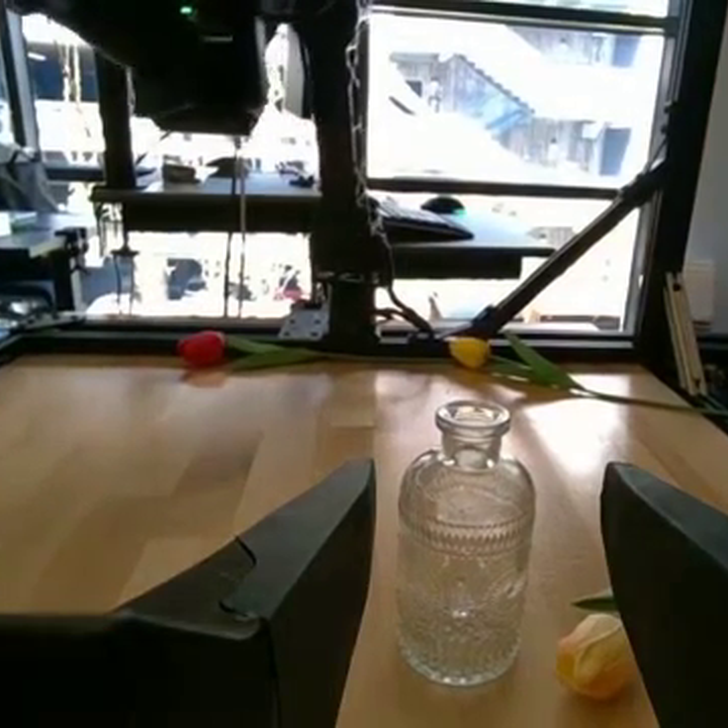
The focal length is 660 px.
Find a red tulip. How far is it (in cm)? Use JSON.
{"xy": [199, 346], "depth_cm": 74.3}
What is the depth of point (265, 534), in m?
0.07
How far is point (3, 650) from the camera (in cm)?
3.5
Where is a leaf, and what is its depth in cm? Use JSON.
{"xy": [544, 373], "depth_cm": 75.8}
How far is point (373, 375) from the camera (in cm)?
74.8
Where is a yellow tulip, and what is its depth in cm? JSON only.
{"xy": [595, 656], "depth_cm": 30.8}
